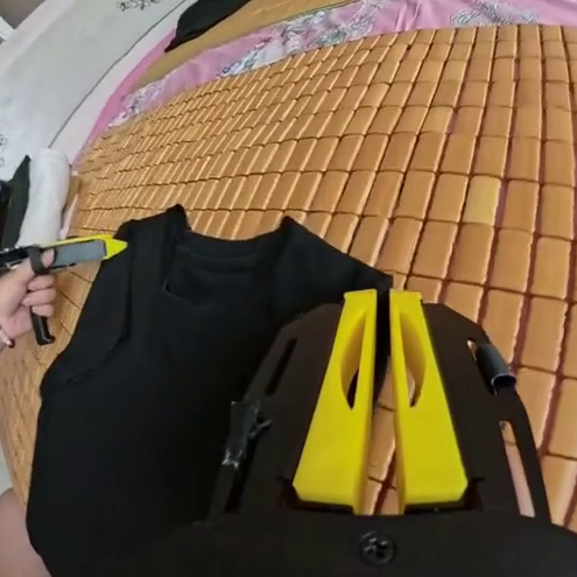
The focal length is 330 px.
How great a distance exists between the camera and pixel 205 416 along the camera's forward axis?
24.4cm

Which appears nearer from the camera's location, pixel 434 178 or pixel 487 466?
pixel 487 466

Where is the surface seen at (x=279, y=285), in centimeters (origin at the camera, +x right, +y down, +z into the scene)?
(-0.7, -0.3, 24.1)

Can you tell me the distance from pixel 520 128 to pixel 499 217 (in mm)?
87

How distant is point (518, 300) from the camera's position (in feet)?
0.49

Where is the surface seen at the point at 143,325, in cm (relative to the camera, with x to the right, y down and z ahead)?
(-15.4, 3.7, 33.5)

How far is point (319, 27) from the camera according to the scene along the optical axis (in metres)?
0.46

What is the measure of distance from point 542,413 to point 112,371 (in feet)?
1.29

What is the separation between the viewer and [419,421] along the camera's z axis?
65 millimetres

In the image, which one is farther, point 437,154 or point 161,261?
point 161,261

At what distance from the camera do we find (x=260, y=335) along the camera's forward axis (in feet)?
0.78

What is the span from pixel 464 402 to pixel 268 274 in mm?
200

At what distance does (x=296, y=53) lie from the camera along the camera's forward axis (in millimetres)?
440

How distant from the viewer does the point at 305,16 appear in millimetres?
520

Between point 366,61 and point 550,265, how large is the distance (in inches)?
12.59

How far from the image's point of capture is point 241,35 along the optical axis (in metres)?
0.66

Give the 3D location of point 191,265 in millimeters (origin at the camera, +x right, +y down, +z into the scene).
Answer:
(-94, -22, 314)

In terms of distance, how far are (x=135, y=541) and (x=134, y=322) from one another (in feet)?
0.72

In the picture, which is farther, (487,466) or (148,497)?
(148,497)

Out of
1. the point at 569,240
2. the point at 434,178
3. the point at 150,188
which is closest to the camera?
the point at 569,240

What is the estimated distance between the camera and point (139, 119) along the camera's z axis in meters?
0.75

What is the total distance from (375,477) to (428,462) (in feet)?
0.42

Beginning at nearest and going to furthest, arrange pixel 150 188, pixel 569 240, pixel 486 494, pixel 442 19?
pixel 486 494 → pixel 569 240 → pixel 442 19 → pixel 150 188
